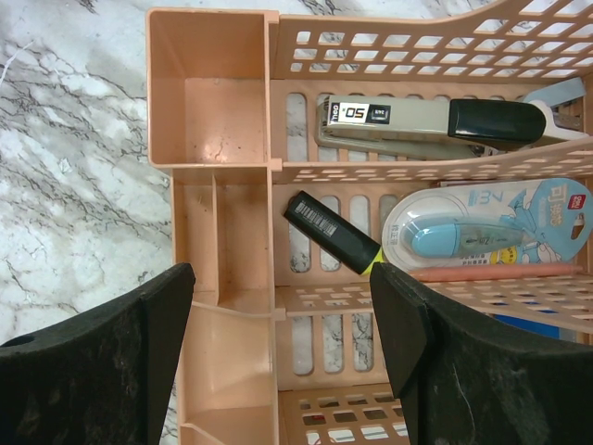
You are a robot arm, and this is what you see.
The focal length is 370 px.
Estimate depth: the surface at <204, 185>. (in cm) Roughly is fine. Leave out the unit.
26
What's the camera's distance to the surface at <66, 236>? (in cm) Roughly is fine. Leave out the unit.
27
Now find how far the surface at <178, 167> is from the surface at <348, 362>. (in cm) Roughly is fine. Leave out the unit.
20
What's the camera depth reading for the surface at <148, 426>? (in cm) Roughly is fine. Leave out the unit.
10
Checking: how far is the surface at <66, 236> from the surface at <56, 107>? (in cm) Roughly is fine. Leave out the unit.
10
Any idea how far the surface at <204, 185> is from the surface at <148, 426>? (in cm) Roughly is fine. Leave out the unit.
18
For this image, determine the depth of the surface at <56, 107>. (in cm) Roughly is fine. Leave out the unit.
27
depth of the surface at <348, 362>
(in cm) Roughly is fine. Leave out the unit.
29
